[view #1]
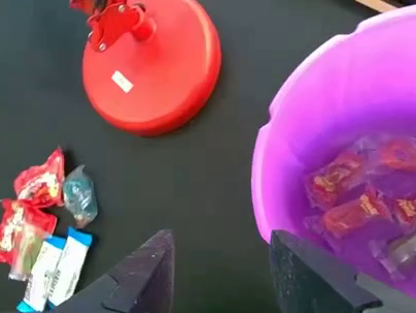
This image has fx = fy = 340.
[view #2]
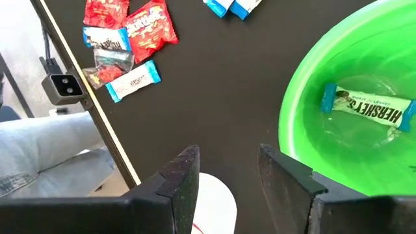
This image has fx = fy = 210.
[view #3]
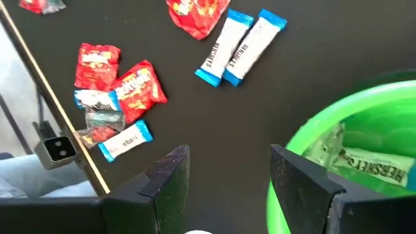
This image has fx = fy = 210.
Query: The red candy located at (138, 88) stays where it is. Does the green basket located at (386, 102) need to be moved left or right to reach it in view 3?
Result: left
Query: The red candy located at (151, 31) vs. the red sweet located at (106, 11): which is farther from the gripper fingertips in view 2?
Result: the red sweet
